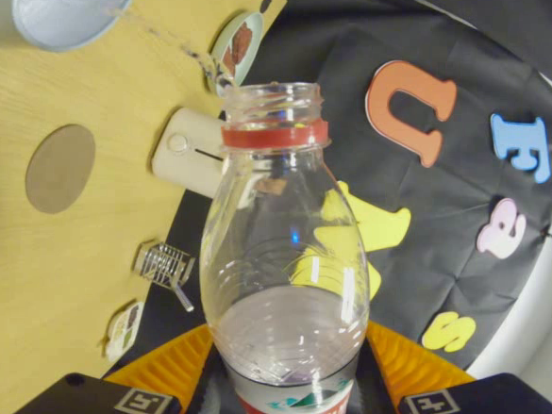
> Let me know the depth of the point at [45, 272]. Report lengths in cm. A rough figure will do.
29 cm
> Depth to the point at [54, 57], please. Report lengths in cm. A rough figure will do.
18 cm
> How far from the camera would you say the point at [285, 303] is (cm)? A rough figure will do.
9 cm
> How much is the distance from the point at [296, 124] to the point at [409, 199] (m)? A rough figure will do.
0.90 m
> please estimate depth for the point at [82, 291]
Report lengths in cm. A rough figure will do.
40 cm
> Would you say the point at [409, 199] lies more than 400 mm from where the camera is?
yep
